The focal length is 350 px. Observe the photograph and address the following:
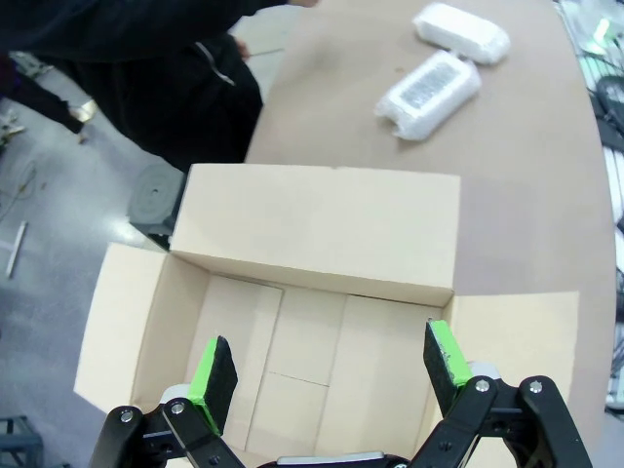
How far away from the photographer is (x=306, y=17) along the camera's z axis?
681 millimetres

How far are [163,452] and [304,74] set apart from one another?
64.7cm

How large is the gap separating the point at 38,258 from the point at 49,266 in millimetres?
210

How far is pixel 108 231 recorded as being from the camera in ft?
6.24

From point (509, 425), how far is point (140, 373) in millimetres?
442

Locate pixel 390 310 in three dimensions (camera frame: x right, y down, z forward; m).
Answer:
(0.100, 0.092, 0.433)

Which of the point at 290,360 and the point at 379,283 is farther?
the point at 290,360

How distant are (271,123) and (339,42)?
0.23 m

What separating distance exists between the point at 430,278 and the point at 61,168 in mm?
2984

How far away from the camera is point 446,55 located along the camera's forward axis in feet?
1.59

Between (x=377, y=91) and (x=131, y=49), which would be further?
(x=377, y=91)

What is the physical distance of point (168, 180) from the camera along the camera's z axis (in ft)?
4.22

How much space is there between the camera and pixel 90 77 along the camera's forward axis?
1.655 feet

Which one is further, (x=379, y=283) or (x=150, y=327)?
(x=150, y=327)

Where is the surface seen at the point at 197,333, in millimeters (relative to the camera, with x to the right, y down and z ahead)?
(-172, 145, 499)

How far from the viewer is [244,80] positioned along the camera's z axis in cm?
79.7

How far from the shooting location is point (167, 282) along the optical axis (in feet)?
1.44

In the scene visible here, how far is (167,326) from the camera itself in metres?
0.44

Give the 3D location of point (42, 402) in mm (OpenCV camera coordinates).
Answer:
(-1788, 1093, 1659)

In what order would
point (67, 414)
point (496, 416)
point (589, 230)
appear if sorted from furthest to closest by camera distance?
point (67, 414)
point (589, 230)
point (496, 416)

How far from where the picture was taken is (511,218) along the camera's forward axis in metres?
0.43

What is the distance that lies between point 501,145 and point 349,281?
1.042 ft

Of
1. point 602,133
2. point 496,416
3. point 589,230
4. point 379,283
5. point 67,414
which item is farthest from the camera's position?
point 67,414
